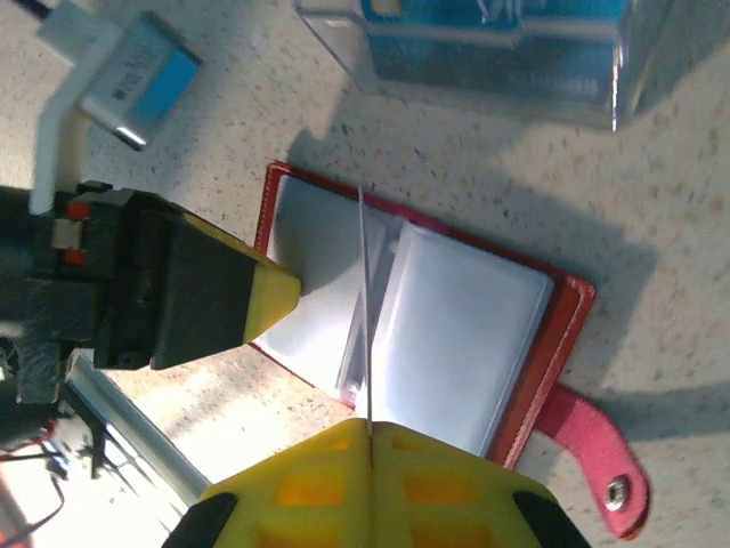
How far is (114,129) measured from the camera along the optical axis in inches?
5.92

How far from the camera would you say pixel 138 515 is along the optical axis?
15.30 inches

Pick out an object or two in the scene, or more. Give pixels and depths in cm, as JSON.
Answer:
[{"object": "red card holder", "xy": [456, 331], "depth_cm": 17.6}]

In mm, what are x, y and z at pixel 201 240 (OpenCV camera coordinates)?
(-63, -15, 169)

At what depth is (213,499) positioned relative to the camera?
0.061m

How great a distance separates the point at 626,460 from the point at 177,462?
1.018ft

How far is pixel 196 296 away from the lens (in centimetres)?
17.4

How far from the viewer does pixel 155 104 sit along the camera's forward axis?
0.155 meters

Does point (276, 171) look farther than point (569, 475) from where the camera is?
Yes

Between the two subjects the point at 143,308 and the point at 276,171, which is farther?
the point at 276,171

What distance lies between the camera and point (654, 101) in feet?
0.443

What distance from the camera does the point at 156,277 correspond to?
0.169 meters

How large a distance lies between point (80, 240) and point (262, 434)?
0.562 feet

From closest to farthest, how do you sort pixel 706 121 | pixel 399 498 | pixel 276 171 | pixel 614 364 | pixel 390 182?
1. pixel 399 498
2. pixel 706 121
3. pixel 614 364
4. pixel 390 182
5. pixel 276 171

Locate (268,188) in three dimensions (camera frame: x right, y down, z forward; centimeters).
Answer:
(-4.9, -4.5, 22.3)

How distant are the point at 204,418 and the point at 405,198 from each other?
21.5cm

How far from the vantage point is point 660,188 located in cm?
13.8

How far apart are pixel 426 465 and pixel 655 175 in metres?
0.122
